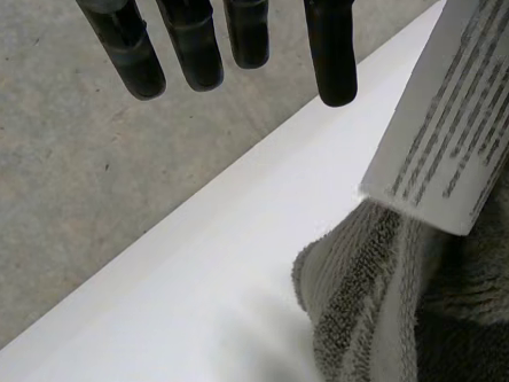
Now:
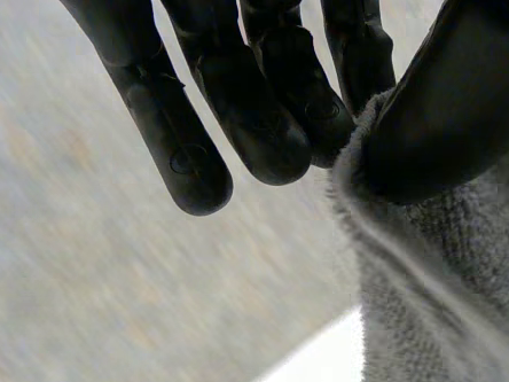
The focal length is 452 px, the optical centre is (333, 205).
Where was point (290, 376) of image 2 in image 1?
[185, 218]
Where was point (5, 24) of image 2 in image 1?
out of view
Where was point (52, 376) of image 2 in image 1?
out of view
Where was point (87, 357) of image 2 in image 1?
out of view
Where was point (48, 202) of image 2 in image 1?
out of view
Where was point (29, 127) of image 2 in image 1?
out of view
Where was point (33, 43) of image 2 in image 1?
out of view
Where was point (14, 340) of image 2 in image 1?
out of view
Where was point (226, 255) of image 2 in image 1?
[95, 93]
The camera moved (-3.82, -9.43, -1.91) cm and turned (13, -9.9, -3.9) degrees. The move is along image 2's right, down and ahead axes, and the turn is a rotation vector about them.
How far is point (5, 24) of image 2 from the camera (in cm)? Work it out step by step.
Same point in image 1: out of view, so can't triangulate
Depth ≈ 56.4 cm
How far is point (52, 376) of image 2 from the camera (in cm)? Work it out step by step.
Same point in image 1: out of view, so can't triangulate
Depth ≈ 56.5 cm
